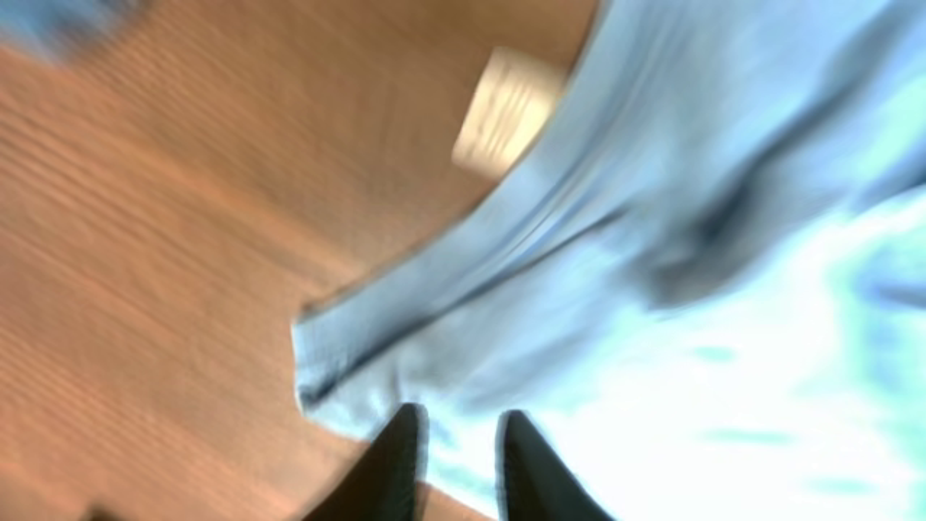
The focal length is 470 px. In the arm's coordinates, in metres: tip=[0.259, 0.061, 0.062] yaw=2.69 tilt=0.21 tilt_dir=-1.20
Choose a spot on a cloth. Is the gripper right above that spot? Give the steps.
Cloth: at (667, 298)
Spot straight below the gripper: (494, 295)
Error right in the picture ≈ 0.057 m
Error up in the picture ≈ 0.003 m
Picture right, in the arm's axes = (cos(yaw), sin(yaw)) = (cos(2.69), sin(2.69)) = (-0.900, 0.436)
Picture up, in the arm's axes = (-sin(yaw), cos(yaw)) = (-0.436, -0.900)
Move = error right × picture right + error up × picture up = 0.057 × (-0.900, 0.436) + 0.003 × (-0.436, -0.900) = (-0.053, 0.022) m
Goal = tip + move = (0.259, 0.061) + (-0.053, 0.022) = (0.206, 0.083) m
Distance to move = √((-0.053)² + 0.022²) = 0.057 m
Lined up (within 0.02 m)? 0.057 ≥ 0.02, so no
